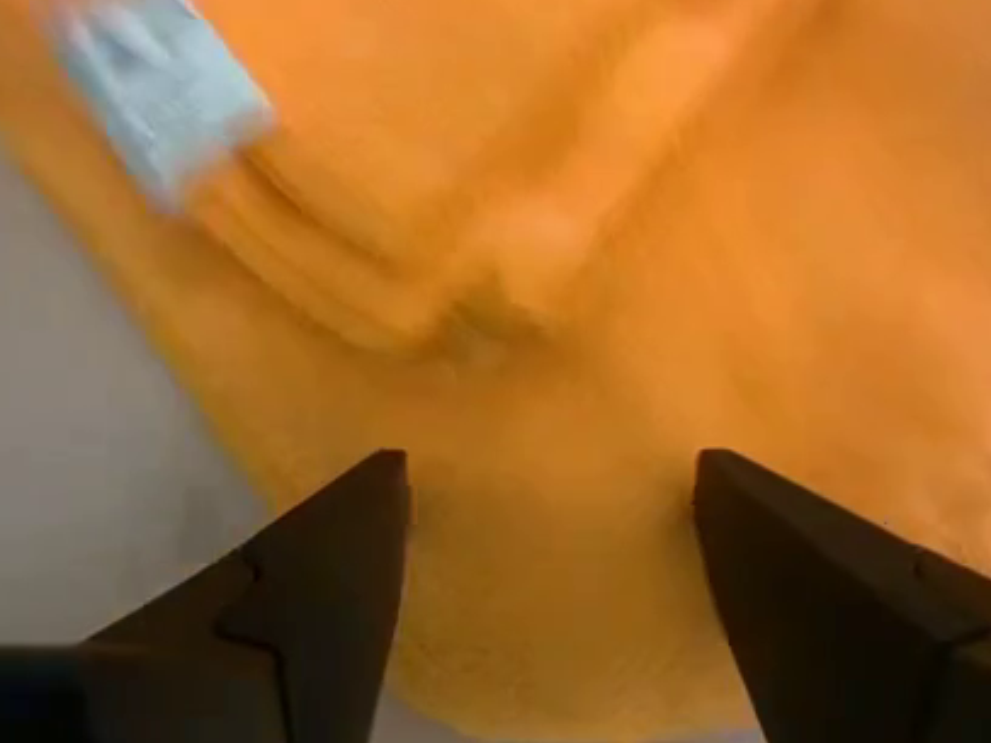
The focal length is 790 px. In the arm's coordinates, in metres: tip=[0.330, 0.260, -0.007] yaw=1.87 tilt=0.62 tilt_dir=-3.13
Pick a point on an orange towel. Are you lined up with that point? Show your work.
Orange towel: at (919, 295)
Spot straight below the gripper: (565, 479)
Gap right in the image ≈ 0.053 m
Gap up in the image ≈ 0.027 m
Image right, in the arm's axes = (cos(yaw), sin(yaw)) = (cos(1.87), sin(1.87)) = (-0.295, 0.956)
Image up, in the arm's axes = (-sin(yaw), cos(yaw)) = (-0.956, -0.295)
Move = gap right · image right + gap up · image up = 0.053 · (-0.295, 0.956) + 0.027 · (-0.956, -0.295) = (-0.041, 0.043) m
Target = tip + move = (0.330, 0.260) + (-0.041, 0.043) = (0.289, 0.303) m
Distance to move = √((-0.041)² + 0.043²) = 0.059 m
Lined up (within 0.02 m)? 0.059 ≥ 0.02, so no
